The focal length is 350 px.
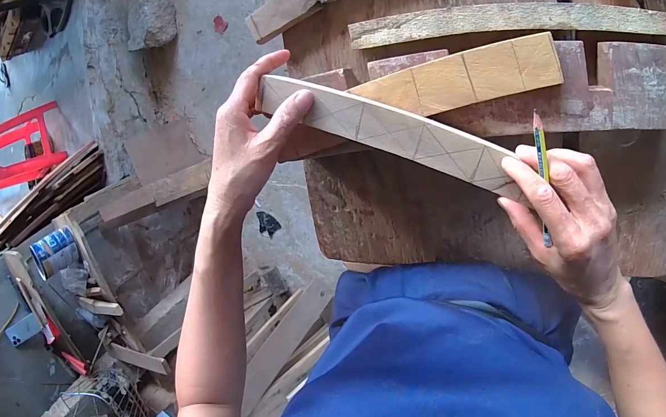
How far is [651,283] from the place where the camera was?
38.63 inches

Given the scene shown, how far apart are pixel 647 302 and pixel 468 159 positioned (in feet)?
4.98

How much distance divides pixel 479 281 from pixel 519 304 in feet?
0.16

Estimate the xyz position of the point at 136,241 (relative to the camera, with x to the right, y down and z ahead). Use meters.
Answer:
(-0.977, 0.142, 1.525)

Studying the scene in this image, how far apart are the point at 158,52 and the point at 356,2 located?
5.048 feet

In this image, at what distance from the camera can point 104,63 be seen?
127.1 centimetres

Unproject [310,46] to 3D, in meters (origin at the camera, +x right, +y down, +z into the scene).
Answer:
(-0.026, -0.172, 0.341)

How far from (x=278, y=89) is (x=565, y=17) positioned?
26.5cm

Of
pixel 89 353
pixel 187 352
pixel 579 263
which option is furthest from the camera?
pixel 89 353

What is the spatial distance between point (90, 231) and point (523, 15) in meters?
1.67

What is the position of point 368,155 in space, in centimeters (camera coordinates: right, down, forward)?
(3.7, -5.7, 36.8)

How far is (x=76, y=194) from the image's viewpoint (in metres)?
1.19

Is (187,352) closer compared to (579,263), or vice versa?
(579,263)

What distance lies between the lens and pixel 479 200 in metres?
0.34

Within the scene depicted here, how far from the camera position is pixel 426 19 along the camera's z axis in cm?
27.0

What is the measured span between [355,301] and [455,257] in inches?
4.87

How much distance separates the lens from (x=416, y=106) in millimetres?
276

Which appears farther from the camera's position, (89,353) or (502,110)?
(89,353)

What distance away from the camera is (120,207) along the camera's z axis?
121.0 cm

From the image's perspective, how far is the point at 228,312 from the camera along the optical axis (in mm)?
303

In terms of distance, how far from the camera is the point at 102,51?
49.12 inches

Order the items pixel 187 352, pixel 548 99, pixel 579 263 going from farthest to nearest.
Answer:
pixel 187 352 > pixel 548 99 > pixel 579 263

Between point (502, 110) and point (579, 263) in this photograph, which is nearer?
point (579, 263)
